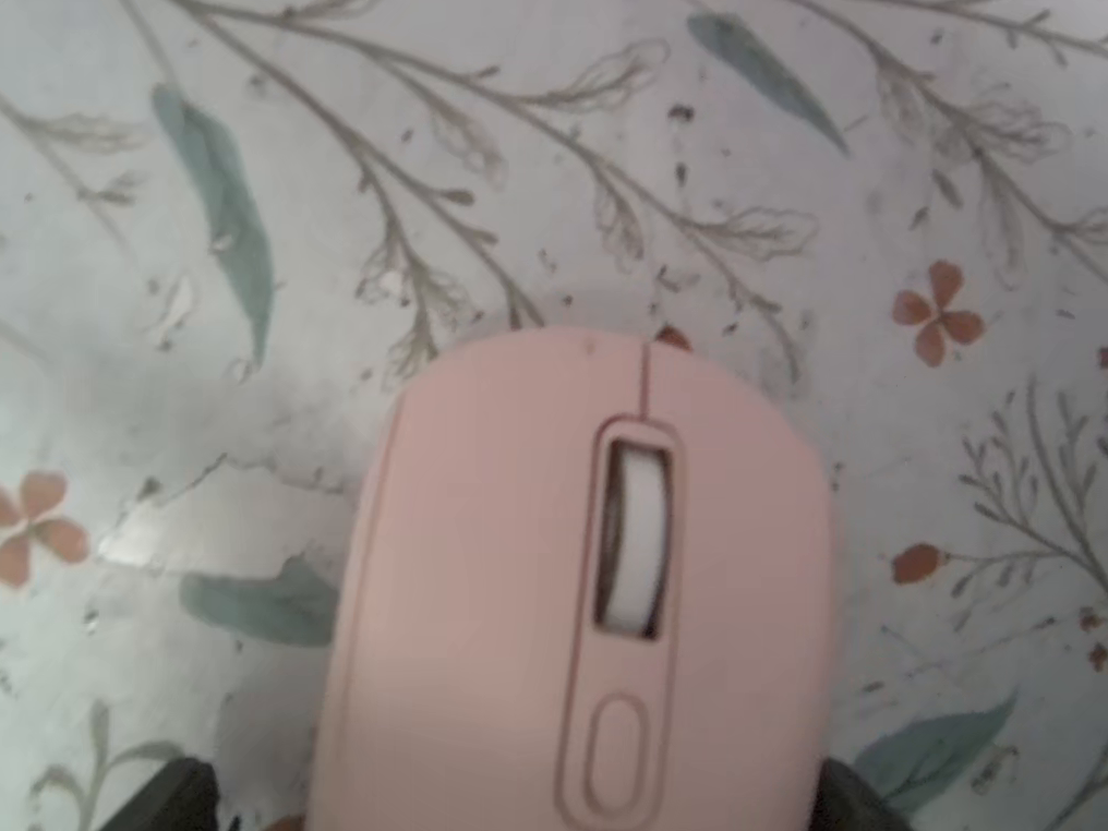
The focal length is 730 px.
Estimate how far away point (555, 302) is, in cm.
10.5
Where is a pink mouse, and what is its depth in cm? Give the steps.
Pixel: (578, 707)
Endpoints: (329, 670), (817, 773)
Size in the image = √((817 - 329)² + (773 - 670)²) = 499 px
True size ≈ 5.3 cm
Distance from the camera = focal length · true size / size in the image = 730 · 5.3 / 499 = 7.8 cm
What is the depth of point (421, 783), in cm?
7.2
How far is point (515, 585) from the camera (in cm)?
7.4
